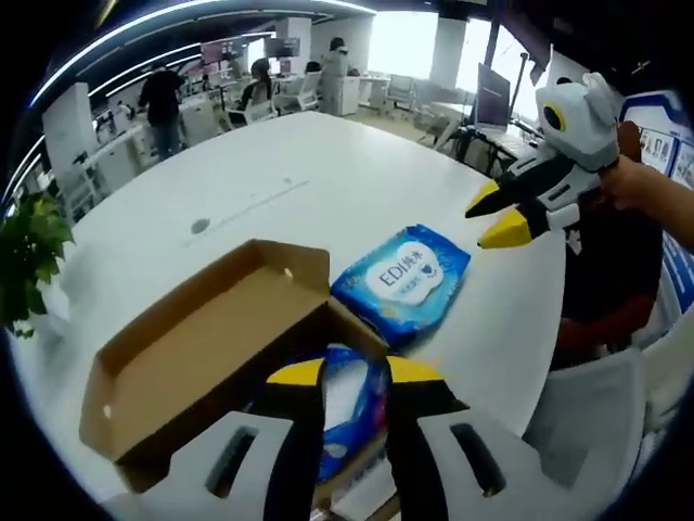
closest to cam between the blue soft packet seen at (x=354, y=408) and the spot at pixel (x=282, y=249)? the blue soft packet seen at (x=354, y=408)
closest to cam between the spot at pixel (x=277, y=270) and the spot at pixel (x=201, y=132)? the spot at pixel (x=277, y=270)
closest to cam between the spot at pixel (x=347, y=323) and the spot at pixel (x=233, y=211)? the spot at pixel (x=347, y=323)
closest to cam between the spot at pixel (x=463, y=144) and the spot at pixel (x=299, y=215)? the spot at pixel (x=299, y=215)
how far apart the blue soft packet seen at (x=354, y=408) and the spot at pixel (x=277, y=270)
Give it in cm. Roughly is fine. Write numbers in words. eighteen centimetres
